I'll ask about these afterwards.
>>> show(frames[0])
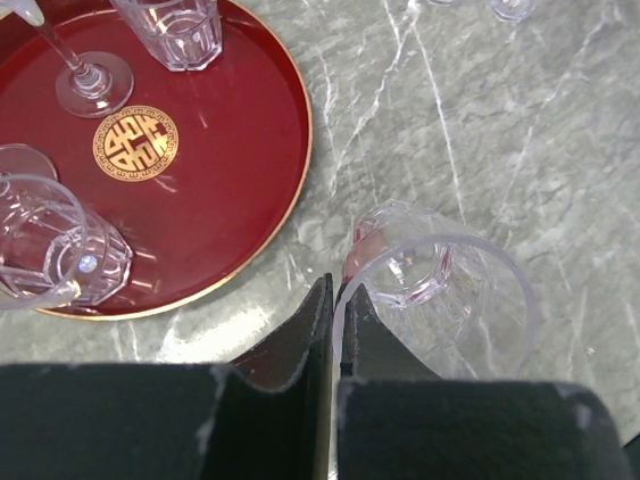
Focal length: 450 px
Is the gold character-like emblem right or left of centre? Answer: left
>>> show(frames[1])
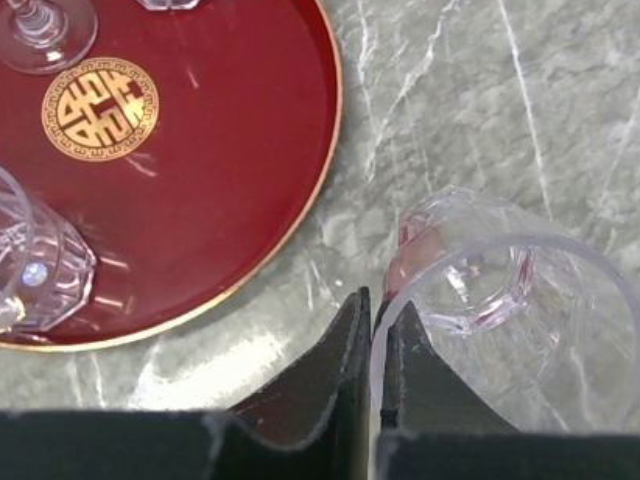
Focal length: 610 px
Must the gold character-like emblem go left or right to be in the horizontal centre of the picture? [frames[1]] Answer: right
